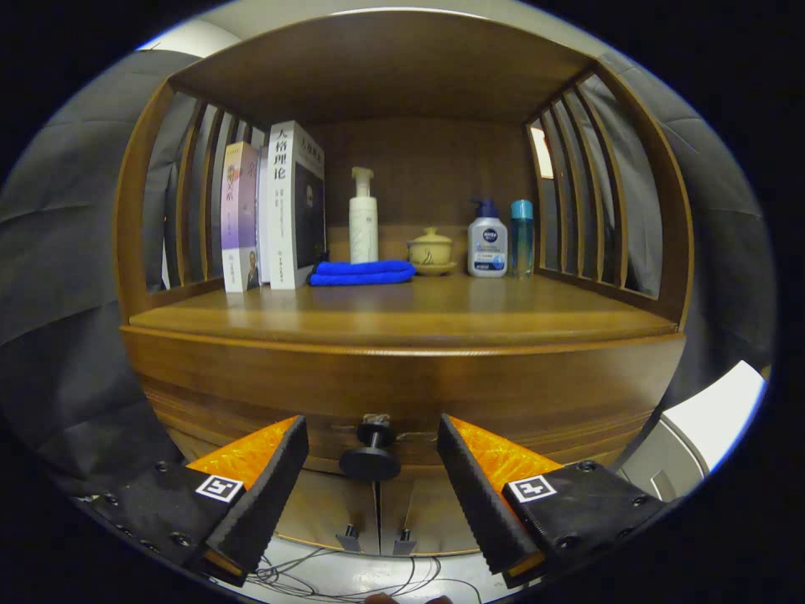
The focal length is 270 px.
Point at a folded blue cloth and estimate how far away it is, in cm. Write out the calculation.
Pixel: (361, 269)
Endpoints: (311, 275), (415, 271)
Size in pixels = sqrt((415 - 311)**2 + (275 - 271)**2) = 104 px
Actual size ~ 13.5 cm
Distance = focal length * actual size / size in pixels = 270 * 13.5 / 104 = 35.0 cm
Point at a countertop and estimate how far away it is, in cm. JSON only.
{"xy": [389, 315], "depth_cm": 20.5}
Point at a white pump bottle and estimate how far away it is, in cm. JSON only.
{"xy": [363, 219], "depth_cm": 38.5}
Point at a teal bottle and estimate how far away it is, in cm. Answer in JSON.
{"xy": [521, 235], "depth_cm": 37.4}
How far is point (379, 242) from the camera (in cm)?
49.1
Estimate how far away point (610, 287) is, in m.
0.241
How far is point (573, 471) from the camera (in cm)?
6.0
